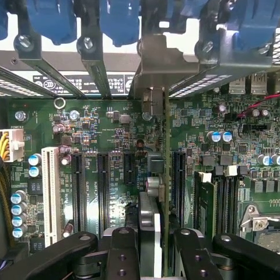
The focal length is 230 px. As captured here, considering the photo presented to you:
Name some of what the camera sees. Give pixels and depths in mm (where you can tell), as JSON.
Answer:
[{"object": "motherboard", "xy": [98, 133], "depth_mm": 186}, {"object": "blue slot clips", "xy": [121, 23], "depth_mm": 67}, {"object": "card", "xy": [149, 227]}]

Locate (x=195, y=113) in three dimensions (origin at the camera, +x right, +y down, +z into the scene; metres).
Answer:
(0.046, -0.022, 0.192)

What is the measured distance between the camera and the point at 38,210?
0.184m

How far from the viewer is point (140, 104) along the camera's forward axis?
0.188m

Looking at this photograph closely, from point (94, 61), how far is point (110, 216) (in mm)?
143

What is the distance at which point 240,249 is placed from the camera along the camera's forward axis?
0.092 m

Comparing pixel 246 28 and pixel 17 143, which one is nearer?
pixel 246 28

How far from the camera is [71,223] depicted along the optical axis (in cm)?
18.6

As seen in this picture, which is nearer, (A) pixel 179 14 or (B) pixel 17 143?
(A) pixel 179 14

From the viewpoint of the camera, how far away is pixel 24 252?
6.98 inches

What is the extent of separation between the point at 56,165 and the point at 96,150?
0.109 ft

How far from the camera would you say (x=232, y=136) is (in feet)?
0.644

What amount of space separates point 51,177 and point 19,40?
4.70 inches

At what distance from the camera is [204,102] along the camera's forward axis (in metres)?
0.192

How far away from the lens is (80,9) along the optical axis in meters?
0.071

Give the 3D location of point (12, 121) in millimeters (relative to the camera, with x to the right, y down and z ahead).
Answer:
(-100, -14, 179)

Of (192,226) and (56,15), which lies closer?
(56,15)

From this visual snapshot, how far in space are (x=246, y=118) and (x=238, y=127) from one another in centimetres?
1.1
